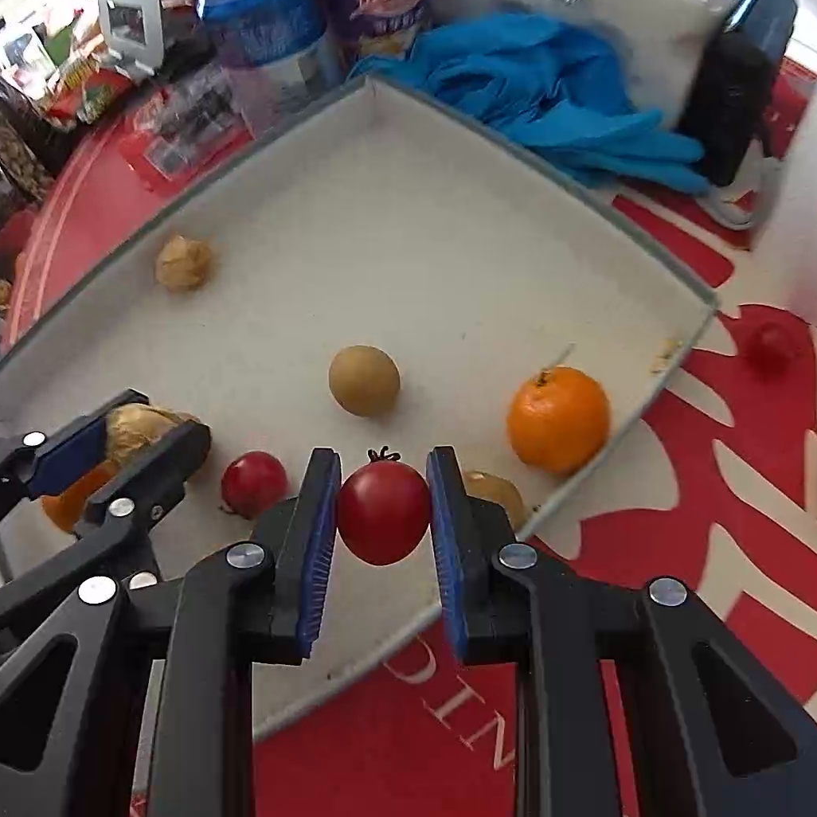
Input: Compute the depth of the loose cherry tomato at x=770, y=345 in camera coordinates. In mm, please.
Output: 157 mm
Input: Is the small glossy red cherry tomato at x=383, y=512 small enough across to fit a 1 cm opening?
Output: No
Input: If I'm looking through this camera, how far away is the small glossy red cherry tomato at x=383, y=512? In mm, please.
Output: 105 mm
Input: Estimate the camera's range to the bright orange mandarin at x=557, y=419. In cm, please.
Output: 14 cm
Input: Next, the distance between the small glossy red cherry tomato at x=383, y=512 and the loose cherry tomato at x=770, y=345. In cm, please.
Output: 17 cm
